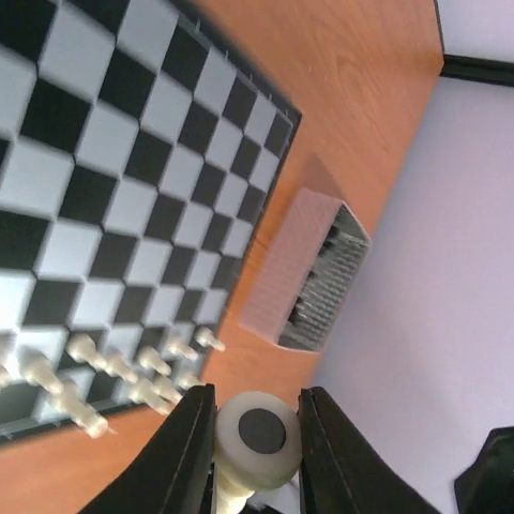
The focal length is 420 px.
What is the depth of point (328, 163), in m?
0.495
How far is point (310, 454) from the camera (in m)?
0.080
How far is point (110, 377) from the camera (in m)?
0.298
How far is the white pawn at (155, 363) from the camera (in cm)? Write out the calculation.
True size ≈ 2.8 cm
Edge pixels: (141, 352), (170, 374)
Size in pixels = √((170 − 141)² + (374 − 352)²) = 36 px
Depth = focal length × true size / size in pixels = 420 × 2.8 / 36 = 32.7 cm
